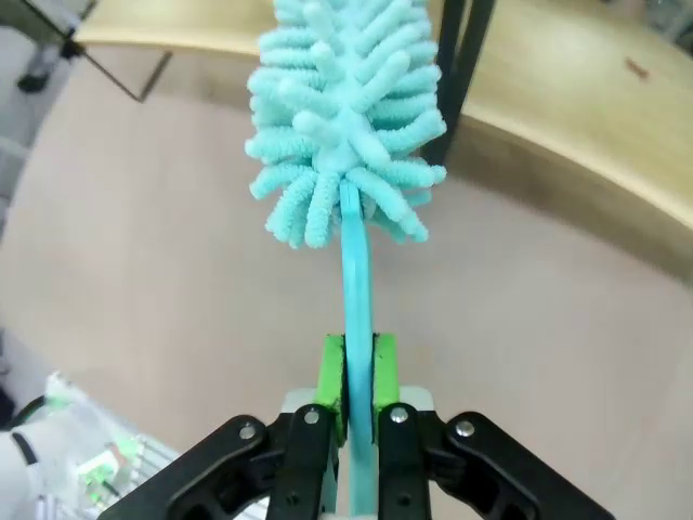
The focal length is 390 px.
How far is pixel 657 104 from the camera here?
0.23 metres

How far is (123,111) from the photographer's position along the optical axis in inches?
18.24

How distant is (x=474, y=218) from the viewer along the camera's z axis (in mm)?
399

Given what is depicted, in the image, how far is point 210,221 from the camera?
42.9 cm

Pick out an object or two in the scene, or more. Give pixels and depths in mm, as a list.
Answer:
- fluffy turquoise microfibre duster (341, 130): 118 mm

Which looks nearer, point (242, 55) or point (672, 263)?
point (242, 55)

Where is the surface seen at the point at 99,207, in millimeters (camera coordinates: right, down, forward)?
(-333, -81, 450)

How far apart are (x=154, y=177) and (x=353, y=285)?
0.42 meters

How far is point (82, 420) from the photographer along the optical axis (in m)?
0.53

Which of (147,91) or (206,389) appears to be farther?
(147,91)

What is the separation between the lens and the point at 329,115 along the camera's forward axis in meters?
0.12

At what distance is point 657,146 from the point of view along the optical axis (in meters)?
0.23

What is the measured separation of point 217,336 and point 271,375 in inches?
2.95

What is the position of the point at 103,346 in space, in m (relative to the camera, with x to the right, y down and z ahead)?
(-0.313, 0.100, 0.429)

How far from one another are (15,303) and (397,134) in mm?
638

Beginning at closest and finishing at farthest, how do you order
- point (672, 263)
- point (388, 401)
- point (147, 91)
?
point (388, 401)
point (672, 263)
point (147, 91)

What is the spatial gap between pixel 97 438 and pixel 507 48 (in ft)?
2.54

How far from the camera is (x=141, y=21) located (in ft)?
0.96
